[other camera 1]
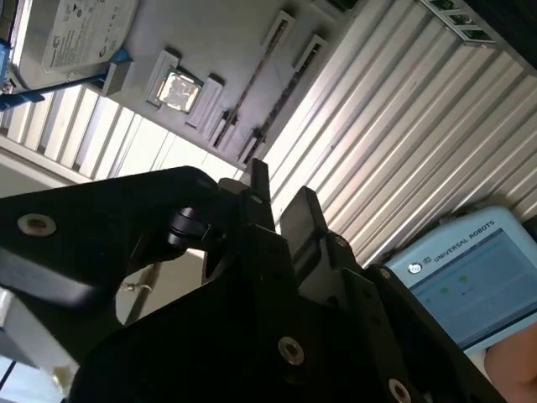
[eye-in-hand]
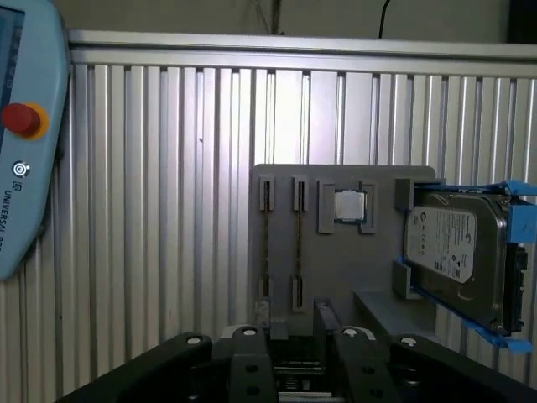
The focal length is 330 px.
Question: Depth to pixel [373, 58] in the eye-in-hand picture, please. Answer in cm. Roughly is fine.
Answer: About 37 cm from the camera.

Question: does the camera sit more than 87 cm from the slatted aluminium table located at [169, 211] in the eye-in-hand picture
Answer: no

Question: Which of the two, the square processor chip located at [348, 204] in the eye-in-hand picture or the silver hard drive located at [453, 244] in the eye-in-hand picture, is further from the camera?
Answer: Looks like the square processor chip.

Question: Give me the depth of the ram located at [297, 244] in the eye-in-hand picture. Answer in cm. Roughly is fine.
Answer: Around 37 cm.

